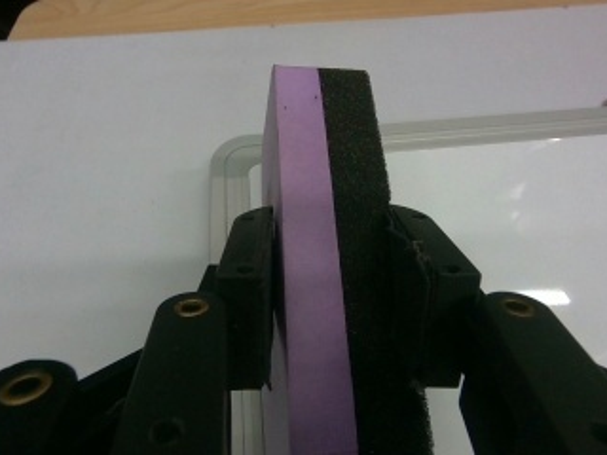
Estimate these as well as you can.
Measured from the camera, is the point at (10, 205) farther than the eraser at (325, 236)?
yes

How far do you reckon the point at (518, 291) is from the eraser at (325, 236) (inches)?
4.2

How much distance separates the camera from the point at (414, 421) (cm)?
7.8

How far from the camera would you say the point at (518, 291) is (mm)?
157

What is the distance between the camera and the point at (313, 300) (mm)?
81

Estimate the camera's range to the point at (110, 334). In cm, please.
15.6

